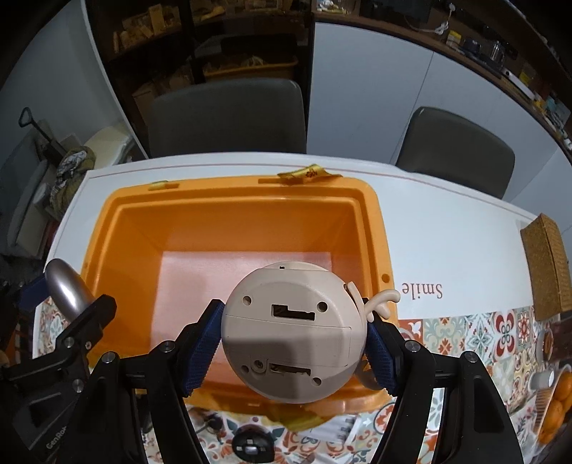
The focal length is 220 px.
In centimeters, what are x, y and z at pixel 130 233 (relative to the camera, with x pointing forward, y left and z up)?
(22.2, 19.7, 1.6)

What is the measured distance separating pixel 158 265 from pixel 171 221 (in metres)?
0.109

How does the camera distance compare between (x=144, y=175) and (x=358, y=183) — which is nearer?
(x=358, y=183)

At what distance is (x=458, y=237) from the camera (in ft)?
1.094

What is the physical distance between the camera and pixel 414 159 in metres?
0.379

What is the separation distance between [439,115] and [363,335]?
0.462 m

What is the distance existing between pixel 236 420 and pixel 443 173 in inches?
23.75

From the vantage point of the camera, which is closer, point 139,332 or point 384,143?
point 139,332

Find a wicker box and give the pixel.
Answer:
[547,264]

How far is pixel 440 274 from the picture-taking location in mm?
304

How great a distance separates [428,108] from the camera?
30.8cm

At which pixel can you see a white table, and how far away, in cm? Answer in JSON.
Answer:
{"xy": [446, 232], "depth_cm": 33.8}

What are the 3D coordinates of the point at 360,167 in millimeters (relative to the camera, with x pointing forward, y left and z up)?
(393, -138, 151)

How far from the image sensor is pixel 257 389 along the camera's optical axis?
8.6 centimetres

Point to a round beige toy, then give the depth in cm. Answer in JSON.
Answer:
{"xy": [291, 332], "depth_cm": 8.6}

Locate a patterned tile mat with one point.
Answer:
(475,332)

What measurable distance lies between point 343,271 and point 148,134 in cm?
53.5

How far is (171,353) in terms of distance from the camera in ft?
0.220

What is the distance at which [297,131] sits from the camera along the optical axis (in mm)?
430

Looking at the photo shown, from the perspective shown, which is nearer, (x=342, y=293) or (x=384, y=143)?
(x=342, y=293)

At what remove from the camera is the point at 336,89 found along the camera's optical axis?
0.587m
